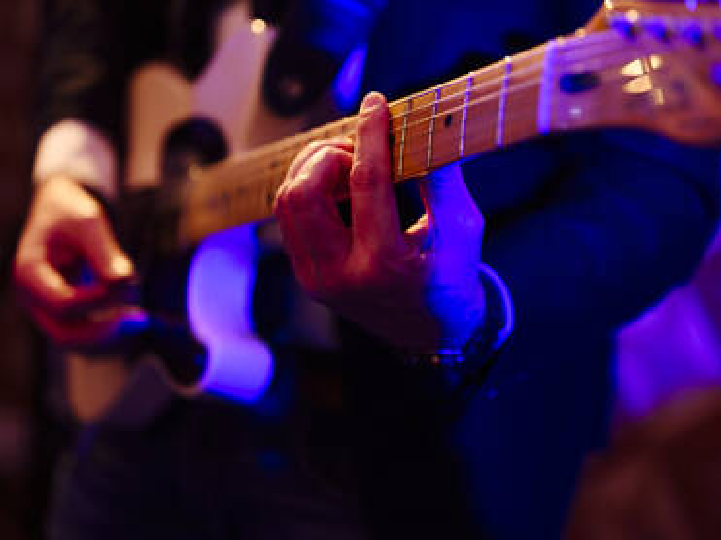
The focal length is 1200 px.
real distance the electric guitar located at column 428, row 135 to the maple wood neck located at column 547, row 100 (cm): 8.8
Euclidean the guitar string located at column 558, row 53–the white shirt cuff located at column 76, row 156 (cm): 59.0
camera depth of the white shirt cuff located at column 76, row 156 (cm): 111.1
